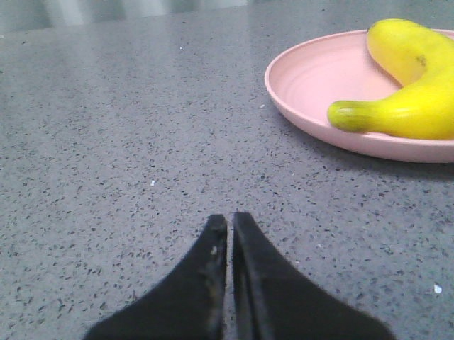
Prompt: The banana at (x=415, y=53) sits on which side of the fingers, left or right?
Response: right

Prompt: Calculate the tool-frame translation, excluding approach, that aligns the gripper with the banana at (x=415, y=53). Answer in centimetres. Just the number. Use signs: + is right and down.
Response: [13.6, -5.2]

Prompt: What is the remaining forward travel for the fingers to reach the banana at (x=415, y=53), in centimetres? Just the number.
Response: 16.1

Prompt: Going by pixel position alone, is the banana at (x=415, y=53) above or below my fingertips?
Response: above

